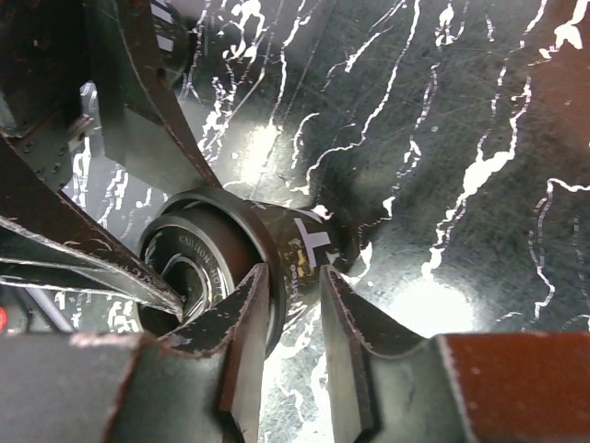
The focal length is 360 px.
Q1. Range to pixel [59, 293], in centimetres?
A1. Around 44.1 centimetres.

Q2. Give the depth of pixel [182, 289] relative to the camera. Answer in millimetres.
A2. 163 millimetres, roughly.

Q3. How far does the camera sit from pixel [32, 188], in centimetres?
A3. Around 11.0 centimetres.

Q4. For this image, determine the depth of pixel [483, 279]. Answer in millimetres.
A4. I'd say 194 millimetres.

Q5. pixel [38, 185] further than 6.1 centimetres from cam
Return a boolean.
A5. True

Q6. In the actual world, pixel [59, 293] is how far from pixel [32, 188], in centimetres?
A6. Close to 40.5 centimetres.

